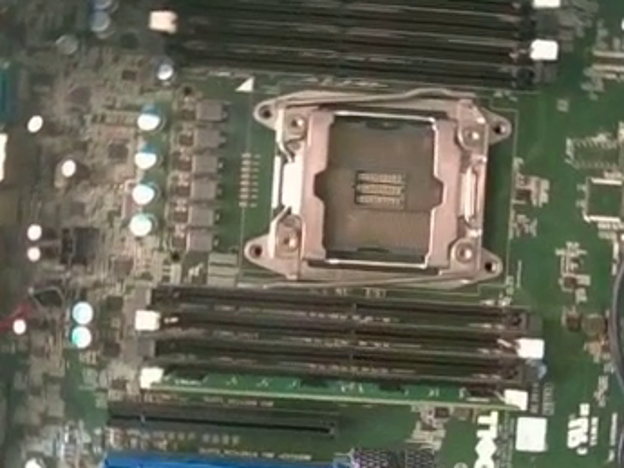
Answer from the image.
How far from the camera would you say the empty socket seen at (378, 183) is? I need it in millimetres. 286 mm
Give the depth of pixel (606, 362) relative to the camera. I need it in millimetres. 284 mm
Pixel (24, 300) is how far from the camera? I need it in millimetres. 295 mm
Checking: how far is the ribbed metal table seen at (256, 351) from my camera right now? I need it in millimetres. I can't spot any ribbed metal table.
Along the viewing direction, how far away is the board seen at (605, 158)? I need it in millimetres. 283 mm
